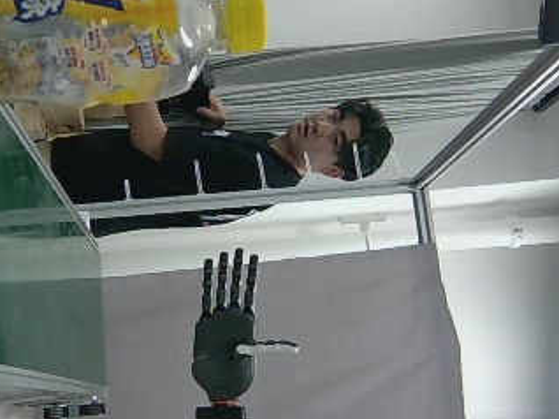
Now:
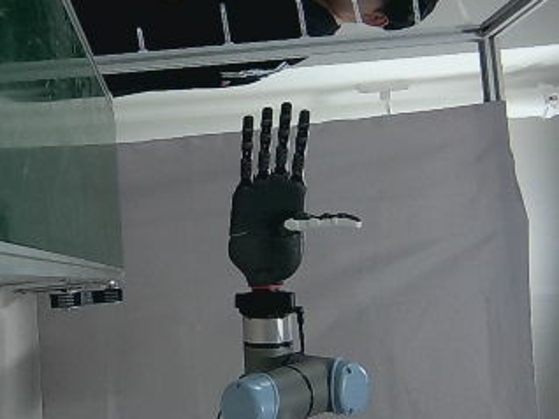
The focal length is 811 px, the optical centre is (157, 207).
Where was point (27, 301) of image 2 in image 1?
[25, 414]
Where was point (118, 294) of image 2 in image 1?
[101, 408]
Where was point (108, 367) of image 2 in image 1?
out of view
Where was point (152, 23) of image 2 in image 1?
[137, 176]
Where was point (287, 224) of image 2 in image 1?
[239, 349]
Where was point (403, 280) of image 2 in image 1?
[352, 398]
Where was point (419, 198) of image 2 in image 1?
[364, 325]
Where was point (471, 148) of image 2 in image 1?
[408, 283]
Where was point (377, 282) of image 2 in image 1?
[330, 400]
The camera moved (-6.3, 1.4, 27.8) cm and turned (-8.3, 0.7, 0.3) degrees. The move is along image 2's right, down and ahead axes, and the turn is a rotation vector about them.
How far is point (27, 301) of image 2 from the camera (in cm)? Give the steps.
In image 1: (25, 414)
Lens distortion: small
With the camera's turn undone = (25, 414) rotated by (8.3, -0.7, -0.3) degrees = (19, 293)
Disparity in x = 19 - 27 = -8 px, too small to triangulate
Estimated depth ~ 151.0 cm
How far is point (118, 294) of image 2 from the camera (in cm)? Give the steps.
In image 1: (101, 408)
Lens distortion: small
With the camera's turn undone = (101, 408) rotated by (8.3, -0.7, -0.3) degrees = (93, 287)
Disparity in x = 93 - 118 = -25 px
Pixels from centre = 93 - 157 = -64 px
Depth = (focal length * move right - pixels from centre * move ahead) / disparity = (811 * (-6.3) - (-64) * 27.8) / (-25) = (-5109.3 - (-1779.2)) / (-25) = -3330.1 / (-25) = 133.2 cm
